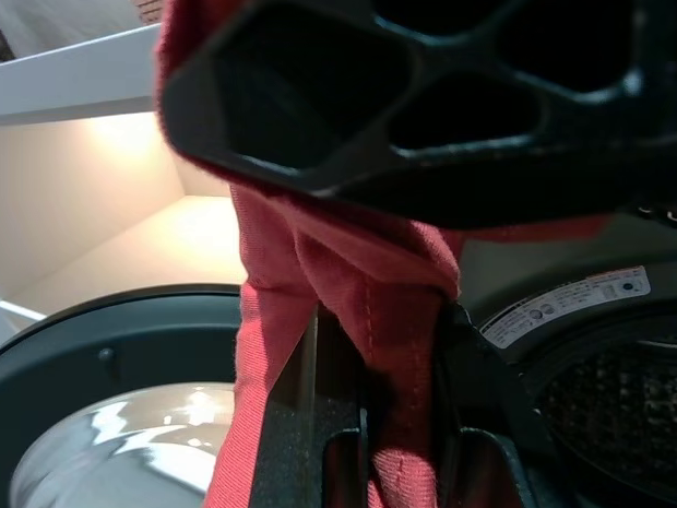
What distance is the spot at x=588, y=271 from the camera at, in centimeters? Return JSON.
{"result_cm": 26.9}
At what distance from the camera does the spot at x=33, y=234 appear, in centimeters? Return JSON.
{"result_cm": 82.6}
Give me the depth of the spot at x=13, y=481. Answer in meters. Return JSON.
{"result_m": 0.305}
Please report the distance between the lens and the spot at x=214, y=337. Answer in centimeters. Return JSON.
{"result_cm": 27.9}
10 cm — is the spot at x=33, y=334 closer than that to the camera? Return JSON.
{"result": false}
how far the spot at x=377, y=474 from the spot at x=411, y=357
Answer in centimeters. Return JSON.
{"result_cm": 2.3}
